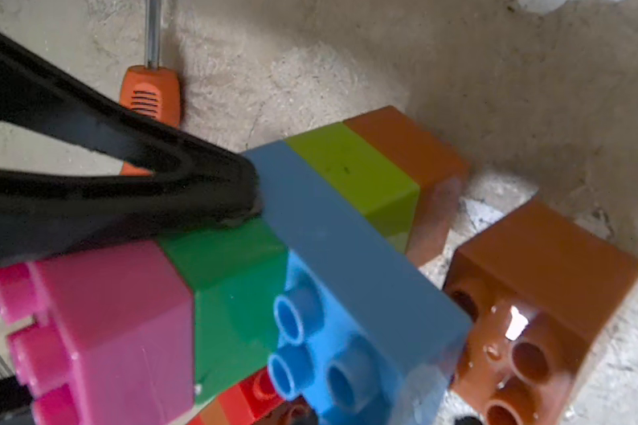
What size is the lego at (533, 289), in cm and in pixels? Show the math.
True size ~ 4.6 cm
Edge pixels: (468, 403), (572, 223)
Apparent size = sqrt((572 - 468)**2 + (403 - 223)**2) = 208 px
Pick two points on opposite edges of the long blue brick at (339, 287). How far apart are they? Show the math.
True size ~ 3.1 cm
Edge pixels: (270, 361), (385, 240)
Apparent size = sqrt((385 - 270)**2 + (361 - 240)**2) = 167 px
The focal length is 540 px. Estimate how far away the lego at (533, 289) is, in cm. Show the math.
Distance from the camera = focal length * true size / apparent size = 540 * 4.6 / 208 = 11.9 cm
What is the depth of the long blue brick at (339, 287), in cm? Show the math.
Distance from the camera = focal length * true size / apparent size = 540 * 3.1 / 167 = 10.0 cm
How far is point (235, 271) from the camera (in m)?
0.100
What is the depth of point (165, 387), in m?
0.098
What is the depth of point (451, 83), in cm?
15.4
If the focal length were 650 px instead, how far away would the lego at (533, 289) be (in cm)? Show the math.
Distance from the camera = focal length * true size / apparent size = 650 * 4.6 / 208 = 14.4 cm
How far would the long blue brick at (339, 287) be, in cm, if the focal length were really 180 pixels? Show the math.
Distance from the camera = focal length * true size / apparent size = 180 * 3.1 / 167 = 3.3 cm
